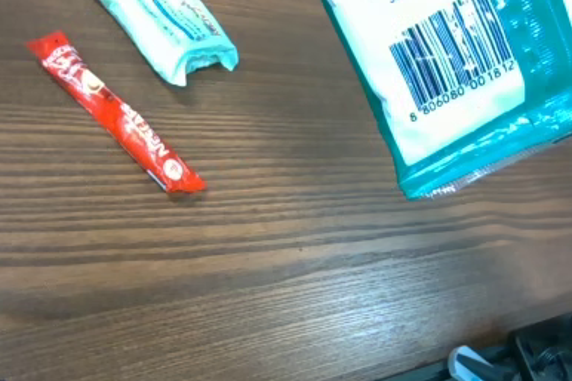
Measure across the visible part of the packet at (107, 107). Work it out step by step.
Physical size ~ 14.8 cm
Endpoints: (42, 39), (187, 191)
Size in the image = sqrt((187 - 42)**2 + (191 - 39)**2) = 210 px
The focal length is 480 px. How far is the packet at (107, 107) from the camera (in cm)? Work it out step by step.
Depth = focal length * physical size / size in the image = 480 * 14.8 / 210 = 33.8 cm
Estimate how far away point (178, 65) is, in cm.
35.4
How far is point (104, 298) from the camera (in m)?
0.295
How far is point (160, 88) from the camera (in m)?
0.374
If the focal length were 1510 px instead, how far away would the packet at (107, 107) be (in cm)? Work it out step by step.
Depth = focal length * physical size / size in the image = 1510 * 14.8 / 210 = 106.4 cm
